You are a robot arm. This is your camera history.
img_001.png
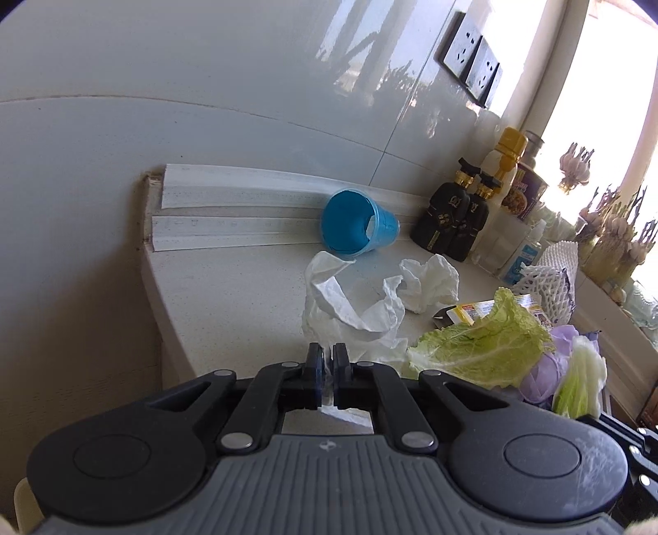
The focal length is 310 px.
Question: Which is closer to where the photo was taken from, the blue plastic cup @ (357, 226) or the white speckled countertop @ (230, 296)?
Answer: Pretty sure it's the white speckled countertop.

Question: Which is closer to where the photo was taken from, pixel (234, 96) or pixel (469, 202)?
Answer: Should be pixel (234, 96).

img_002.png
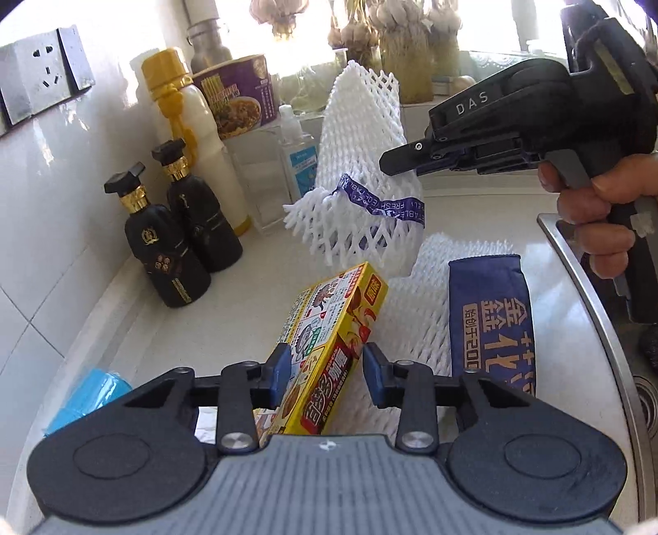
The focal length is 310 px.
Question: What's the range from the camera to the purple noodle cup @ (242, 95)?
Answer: It's 310 millimetres away.

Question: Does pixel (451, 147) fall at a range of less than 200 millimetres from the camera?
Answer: yes

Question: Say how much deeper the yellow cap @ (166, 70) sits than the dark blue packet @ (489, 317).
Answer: Approximately 58 millimetres.

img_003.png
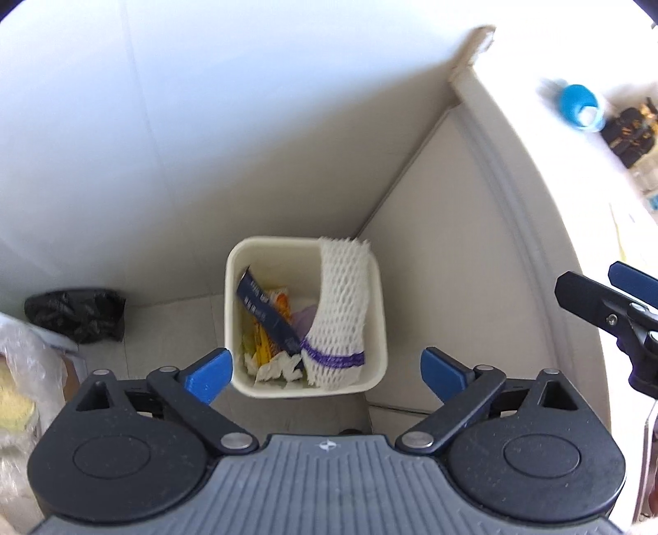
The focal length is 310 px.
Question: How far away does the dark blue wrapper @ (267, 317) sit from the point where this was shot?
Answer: Approximately 508 millimetres.

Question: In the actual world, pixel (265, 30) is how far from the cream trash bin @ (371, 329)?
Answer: It comes to 386 millimetres.

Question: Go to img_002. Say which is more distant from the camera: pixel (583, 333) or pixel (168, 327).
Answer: Pixel (168, 327).

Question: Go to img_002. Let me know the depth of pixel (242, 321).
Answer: 250 millimetres, roughly.

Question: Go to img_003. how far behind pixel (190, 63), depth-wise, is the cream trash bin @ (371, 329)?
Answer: The cream trash bin @ (371, 329) sits 236 millimetres further back.

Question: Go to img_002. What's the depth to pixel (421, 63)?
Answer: Estimated at 269 millimetres.

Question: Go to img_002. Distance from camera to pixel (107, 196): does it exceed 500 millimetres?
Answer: no

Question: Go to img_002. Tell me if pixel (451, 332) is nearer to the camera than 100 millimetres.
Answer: no

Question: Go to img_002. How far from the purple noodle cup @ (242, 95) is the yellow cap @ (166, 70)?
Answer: Estimated: 110 millimetres.

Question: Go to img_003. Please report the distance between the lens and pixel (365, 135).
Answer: That's 345 millimetres.

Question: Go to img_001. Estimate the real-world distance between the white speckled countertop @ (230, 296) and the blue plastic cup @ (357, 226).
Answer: Just about 146 millimetres.

